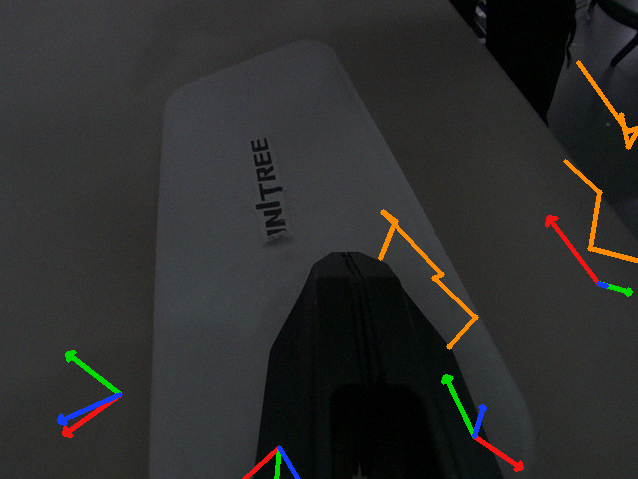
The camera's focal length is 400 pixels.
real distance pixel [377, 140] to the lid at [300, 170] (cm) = 2.7
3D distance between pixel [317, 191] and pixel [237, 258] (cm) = 3.1
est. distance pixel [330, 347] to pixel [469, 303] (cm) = 4.5
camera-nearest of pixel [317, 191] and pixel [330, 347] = pixel [330, 347]
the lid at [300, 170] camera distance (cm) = 12.5
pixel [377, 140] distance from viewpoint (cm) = 12.9
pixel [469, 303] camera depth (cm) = 9.1
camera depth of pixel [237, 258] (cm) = 11.3
